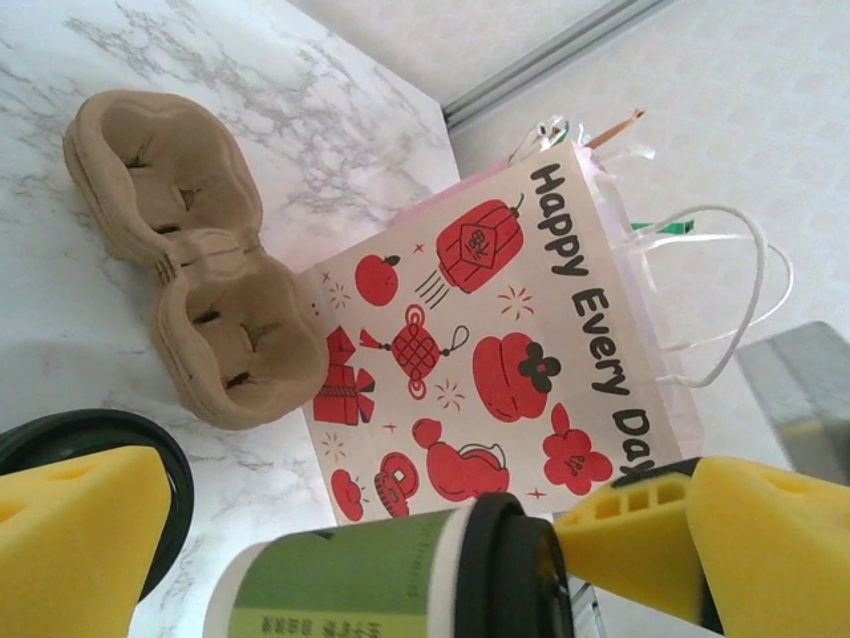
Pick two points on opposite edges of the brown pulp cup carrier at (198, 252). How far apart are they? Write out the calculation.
True size ≈ 21.2 cm
Edges: (120, 91), (279, 417)
Apparent size = √((279 − 120)² + (417 − 91)²) = 363 px
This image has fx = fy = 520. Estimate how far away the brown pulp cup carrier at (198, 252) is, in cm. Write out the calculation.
Depth = focal length × true size / apparent size = 520 × 21.2 / 363 = 30.4 cm
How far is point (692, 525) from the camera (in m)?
0.09
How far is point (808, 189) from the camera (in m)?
0.63
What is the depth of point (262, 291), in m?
0.36
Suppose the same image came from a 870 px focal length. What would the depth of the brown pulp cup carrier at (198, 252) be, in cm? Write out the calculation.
Depth = focal length × true size / apparent size = 870 × 21.2 / 363 = 50.8 cm
